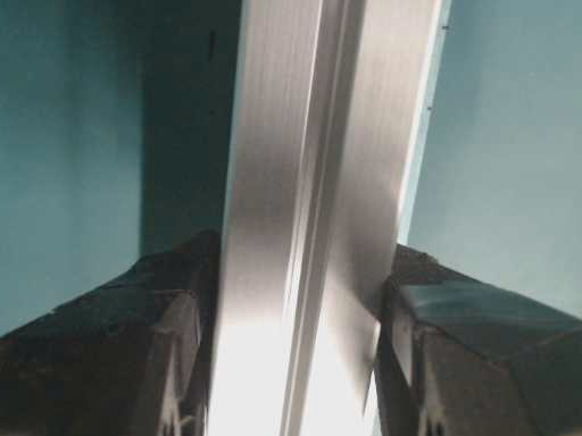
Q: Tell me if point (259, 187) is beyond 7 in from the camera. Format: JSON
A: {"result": false}
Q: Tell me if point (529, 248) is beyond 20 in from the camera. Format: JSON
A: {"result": false}
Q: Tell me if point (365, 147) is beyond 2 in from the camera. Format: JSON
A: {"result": true}
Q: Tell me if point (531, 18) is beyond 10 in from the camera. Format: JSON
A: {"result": false}
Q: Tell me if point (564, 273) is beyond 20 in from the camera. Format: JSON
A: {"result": false}
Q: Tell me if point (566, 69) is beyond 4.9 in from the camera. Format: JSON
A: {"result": true}
